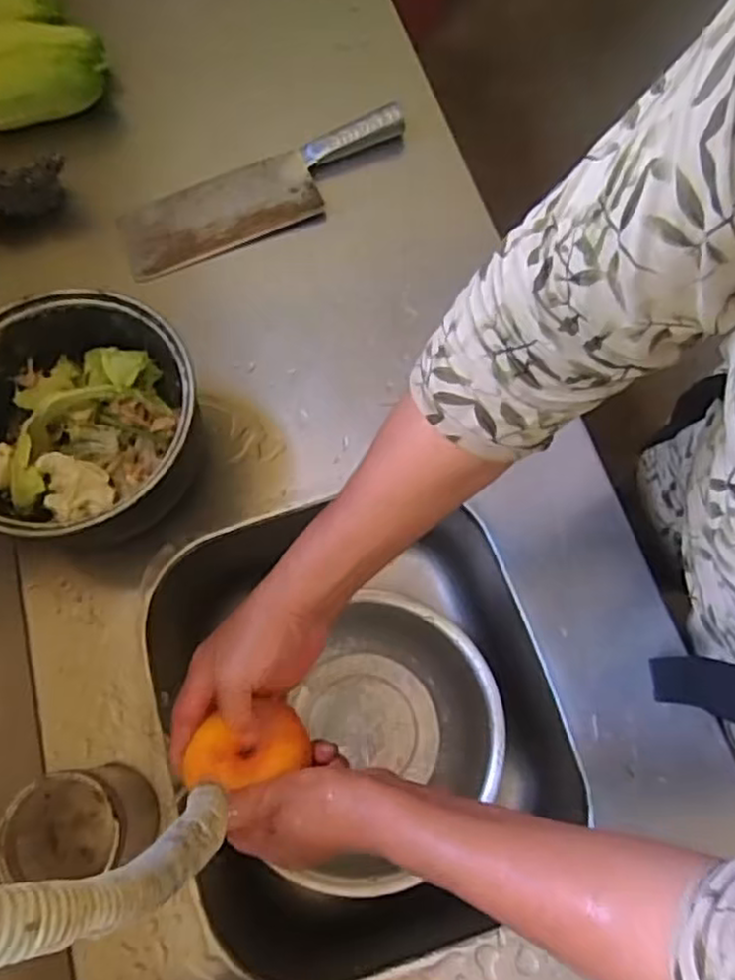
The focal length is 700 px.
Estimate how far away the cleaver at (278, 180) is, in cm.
71.8
